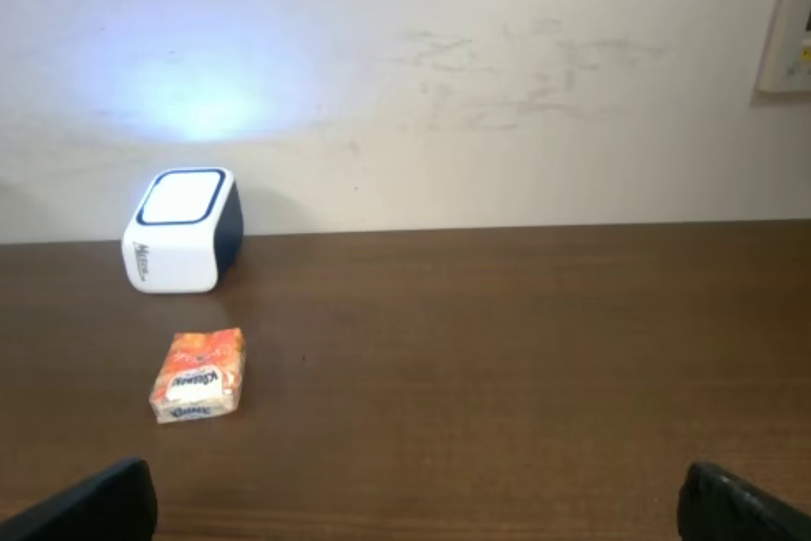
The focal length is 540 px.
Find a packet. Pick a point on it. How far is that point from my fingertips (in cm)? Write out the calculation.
Where the fingertips would meet: pixel (412, 488), depth ≈ 9.5 cm
Packet: pixel (199, 378), depth ≈ 36.3 cm
Ahead = object depth − fingertip depth = 36.3 − 9.5 = 26.8 cm
Right of the fingertips ≈ -14.5 cm
Down from the fingertips ≈ 2.4 cm
Distance = √(ahead² + right² + down²) = √(26.8² + (-14.5)² + 2.4²) = 30.6 cm
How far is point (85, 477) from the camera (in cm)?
32.5
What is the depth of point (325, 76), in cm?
56.0
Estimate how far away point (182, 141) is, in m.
0.597
